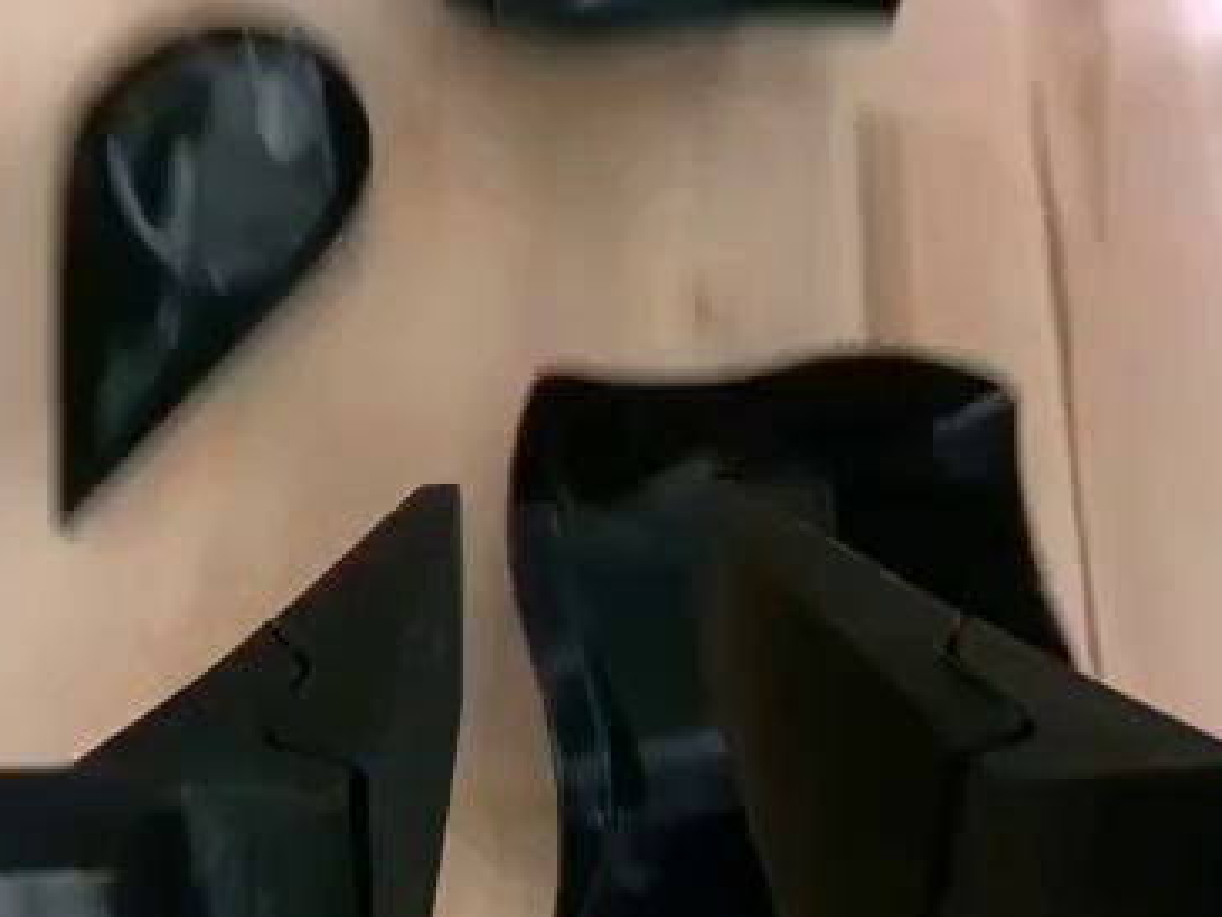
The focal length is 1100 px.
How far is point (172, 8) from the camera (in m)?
0.202
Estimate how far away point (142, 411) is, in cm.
16.9
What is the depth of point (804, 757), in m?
0.080
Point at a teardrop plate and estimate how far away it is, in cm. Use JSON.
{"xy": [199, 213], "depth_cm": 18.5}
